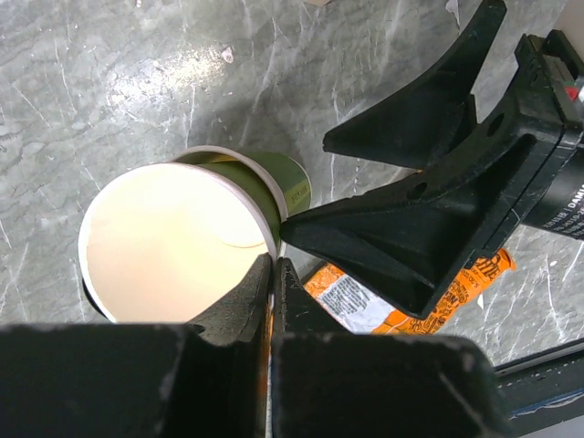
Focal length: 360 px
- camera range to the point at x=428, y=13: 27.1 cm
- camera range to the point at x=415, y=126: 21.9 cm
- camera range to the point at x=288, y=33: 26.5 cm
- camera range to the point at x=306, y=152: 30.4 cm
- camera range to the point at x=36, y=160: 27.9 cm
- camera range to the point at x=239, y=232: 20.1 cm
